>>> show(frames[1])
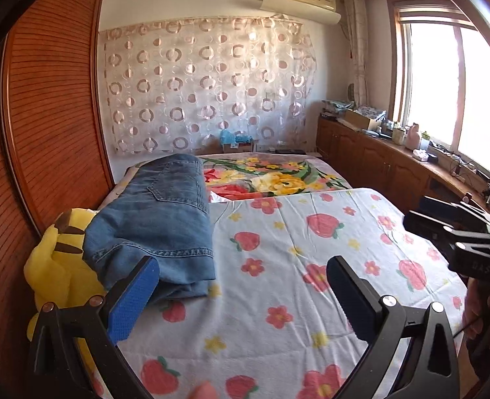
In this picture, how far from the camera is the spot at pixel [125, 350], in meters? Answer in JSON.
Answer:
{"estimate_m": 0.16}
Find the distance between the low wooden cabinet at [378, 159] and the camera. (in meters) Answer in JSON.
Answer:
{"estimate_m": 1.31}
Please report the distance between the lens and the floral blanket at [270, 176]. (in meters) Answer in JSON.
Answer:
{"estimate_m": 1.17}
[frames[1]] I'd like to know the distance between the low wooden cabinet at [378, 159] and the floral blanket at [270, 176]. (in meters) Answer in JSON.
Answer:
{"estimate_m": 0.92}
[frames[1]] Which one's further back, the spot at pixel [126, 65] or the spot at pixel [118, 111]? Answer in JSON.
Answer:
{"estimate": "spot at pixel [118, 111]"}
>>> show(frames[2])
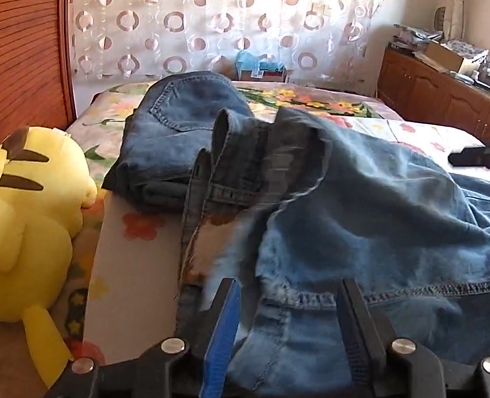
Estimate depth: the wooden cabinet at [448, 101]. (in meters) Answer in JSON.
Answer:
{"estimate_m": 1.45}
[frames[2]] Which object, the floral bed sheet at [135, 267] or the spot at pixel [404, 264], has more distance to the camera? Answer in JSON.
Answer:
{"estimate": "floral bed sheet at [135, 267]"}
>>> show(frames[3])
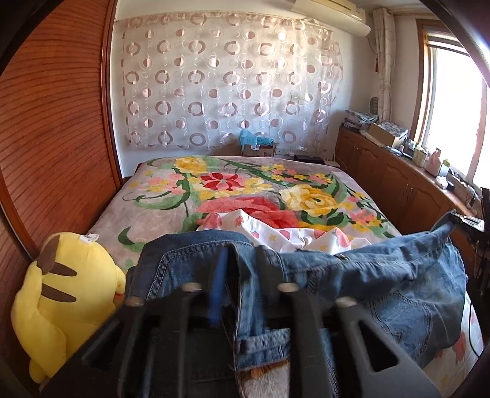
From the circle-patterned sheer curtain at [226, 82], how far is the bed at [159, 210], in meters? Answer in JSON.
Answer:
{"estimate_m": 1.35}
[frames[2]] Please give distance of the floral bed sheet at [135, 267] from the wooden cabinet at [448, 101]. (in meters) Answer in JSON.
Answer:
{"estimate_m": 1.85}
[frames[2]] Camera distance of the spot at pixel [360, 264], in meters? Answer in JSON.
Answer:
{"estimate_m": 0.18}
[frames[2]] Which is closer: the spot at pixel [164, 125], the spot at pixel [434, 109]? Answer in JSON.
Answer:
{"estimate": "spot at pixel [164, 125]"}
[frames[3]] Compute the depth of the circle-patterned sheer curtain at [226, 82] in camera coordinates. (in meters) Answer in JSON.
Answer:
{"estimate_m": 1.42}
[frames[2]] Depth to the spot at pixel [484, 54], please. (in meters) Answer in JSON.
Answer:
{"estimate_m": 1.36}
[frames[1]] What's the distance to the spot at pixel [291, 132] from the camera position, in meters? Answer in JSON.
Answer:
{"estimate_m": 2.04}
